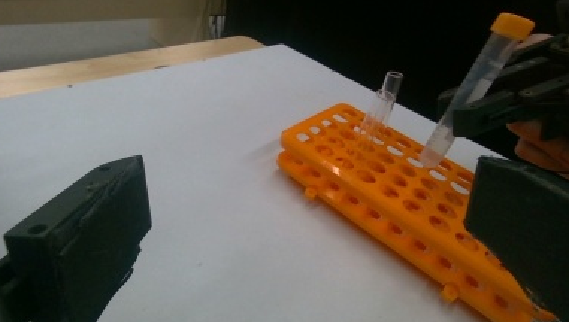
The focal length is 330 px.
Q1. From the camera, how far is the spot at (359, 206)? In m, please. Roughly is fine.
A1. 0.29 metres.

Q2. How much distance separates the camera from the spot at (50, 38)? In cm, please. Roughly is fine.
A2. 189 centimetres.

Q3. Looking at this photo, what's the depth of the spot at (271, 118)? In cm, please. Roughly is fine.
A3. 42 centimetres.

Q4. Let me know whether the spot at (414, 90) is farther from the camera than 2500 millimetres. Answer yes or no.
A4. No.

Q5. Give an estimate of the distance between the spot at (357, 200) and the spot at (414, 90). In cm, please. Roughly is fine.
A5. 94 centimetres.

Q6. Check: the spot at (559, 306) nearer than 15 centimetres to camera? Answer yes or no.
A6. Yes.

